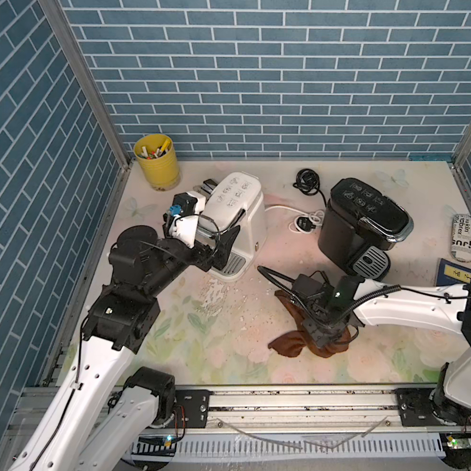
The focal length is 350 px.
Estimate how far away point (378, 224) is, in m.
0.78
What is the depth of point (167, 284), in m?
0.58
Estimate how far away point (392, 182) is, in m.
1.18
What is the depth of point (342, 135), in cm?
119.6
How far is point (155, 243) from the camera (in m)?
0.51
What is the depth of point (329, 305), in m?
0.62
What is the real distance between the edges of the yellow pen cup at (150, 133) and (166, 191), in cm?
18.4
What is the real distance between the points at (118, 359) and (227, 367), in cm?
39.9
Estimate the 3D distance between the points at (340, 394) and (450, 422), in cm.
22.5
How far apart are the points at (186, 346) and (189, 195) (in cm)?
45.1
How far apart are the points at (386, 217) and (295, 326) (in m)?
0.34
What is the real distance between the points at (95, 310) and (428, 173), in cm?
107.9
